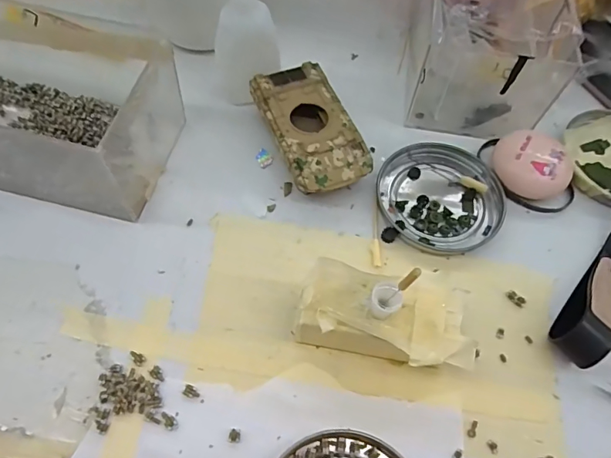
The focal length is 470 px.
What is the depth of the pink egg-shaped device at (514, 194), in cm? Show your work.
Edge pixels: (496, 138), (557, 212)
Physical span ~ 6.2 cm
Span in pixels = sqrt((557 - 496)**2 + (212 - 138)**2) = 96 px
Depth = focal length * physical span / span in pixels = 470 * 6.2 / 96 = 30.4 cm
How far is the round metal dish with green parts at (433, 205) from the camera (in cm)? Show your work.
Edge pixels: (376, 198), (505, 198)
Physical span ~ 8.3 cm
Span in pixels = 505 - 376 = 129 px
Depth = focal length * physical span / span in pixels = 470 * 8.3 / 129 = 30.2 cm
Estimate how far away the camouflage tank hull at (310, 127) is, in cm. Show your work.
Edge pixels: (284, 70), (342, 187)
Physical span ~ 8.6 cm
Span in pixels = sqrt((342 - 284)**2 + (187 - 70)**2) = 131 px
Depth = focal length * physical span / span in pixels = 470 * 8.6 / 131 = 30.9 cm
